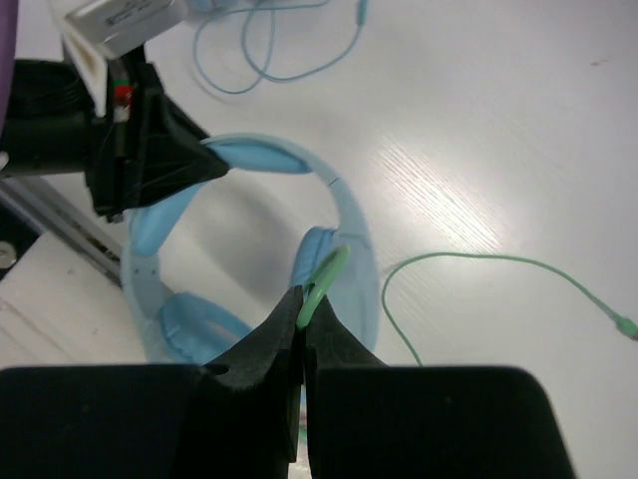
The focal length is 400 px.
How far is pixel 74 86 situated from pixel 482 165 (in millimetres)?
390

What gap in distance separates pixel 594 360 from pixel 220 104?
1.688ft

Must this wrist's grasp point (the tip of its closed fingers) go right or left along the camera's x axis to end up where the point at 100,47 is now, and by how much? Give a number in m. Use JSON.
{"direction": "left", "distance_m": 0.085}

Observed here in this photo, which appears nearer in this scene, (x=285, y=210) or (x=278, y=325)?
(x=278, y=325)

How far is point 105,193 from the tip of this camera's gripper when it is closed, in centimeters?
15.3

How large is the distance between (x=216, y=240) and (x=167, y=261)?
5.8 cm

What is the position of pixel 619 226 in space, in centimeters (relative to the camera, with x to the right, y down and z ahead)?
(34.4, -1.9, 44.8)

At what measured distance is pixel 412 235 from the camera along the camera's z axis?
0.44 metres

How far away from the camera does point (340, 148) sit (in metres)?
0.43

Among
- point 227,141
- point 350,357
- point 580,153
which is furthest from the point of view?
point 580,153

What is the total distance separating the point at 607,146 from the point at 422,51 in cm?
23.8

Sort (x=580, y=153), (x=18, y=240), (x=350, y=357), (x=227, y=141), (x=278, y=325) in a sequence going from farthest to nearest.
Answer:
(x=580, y=153) → (x=18, y=240) → (x=227, y=141) → (x=278, y=325) → (x=350, y=357)

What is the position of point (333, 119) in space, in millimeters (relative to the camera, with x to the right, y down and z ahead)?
(14, -134, 428)

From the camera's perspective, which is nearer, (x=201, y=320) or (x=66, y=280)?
(x=201, y=320)

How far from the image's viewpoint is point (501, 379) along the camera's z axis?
33 millimetres

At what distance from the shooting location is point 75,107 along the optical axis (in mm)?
198

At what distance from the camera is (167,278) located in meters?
0.43

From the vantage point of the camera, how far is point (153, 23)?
161mm

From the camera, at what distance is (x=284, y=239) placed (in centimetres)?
43.2

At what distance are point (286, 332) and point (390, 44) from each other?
41.7cm

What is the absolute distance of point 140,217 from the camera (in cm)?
29.2

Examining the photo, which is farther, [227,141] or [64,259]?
[64,259]

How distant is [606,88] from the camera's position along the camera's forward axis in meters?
0.44

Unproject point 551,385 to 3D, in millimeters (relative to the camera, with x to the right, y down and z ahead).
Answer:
(268, 166, 452)

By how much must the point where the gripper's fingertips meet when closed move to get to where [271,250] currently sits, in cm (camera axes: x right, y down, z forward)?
(-4.9, -1.0, 28.3)

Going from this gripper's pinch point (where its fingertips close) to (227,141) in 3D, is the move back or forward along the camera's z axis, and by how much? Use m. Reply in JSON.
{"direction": "forward", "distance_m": 0.129}

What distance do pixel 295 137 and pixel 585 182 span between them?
1.092 feet
